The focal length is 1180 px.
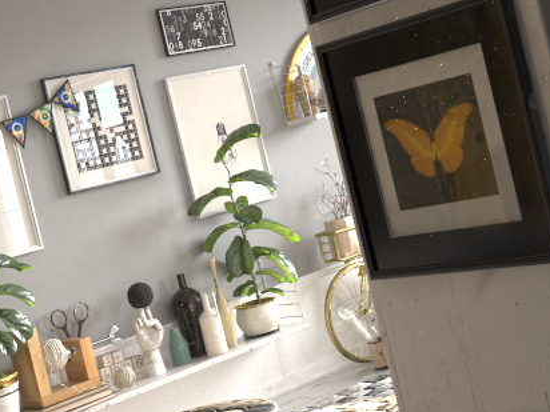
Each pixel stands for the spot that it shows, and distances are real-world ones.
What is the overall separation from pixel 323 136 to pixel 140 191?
141cm

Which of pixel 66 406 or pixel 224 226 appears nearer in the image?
pixel 66 406

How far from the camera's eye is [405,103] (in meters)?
1.65

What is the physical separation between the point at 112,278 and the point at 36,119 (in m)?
0.92

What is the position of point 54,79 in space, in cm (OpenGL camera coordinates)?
(-113, 65, -608)

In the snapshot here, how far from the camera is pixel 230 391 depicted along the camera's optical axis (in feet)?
21.7

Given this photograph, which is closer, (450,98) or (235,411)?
(450,98)

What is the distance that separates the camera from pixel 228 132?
6.77 metres

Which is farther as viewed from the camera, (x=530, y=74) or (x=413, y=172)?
(x=413, y=172)

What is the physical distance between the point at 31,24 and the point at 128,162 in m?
0.88

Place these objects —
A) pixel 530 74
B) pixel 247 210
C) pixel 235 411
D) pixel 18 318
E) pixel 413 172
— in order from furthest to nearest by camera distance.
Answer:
1. pixel 247 210
2. pixel 18 318
3. pixel 235 411
4. pixel 413 172
5. pixel 530 74

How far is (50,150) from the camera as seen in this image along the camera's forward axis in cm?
605

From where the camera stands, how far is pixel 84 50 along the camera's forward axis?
20.5ft

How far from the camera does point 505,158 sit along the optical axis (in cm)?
154

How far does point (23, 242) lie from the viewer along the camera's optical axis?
5876mm

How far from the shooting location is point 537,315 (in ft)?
5.16

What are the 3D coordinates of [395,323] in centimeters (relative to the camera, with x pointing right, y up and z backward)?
(18, -18, -178)

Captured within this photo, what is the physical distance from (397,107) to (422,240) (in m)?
0.19

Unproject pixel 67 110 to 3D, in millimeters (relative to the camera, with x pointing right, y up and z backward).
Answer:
(-1070, 498, -6114)

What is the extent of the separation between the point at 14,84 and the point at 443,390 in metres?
4.59

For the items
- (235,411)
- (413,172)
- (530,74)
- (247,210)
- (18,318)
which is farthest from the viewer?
(247,210)

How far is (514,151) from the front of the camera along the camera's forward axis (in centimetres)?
153

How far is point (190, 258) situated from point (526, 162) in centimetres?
509
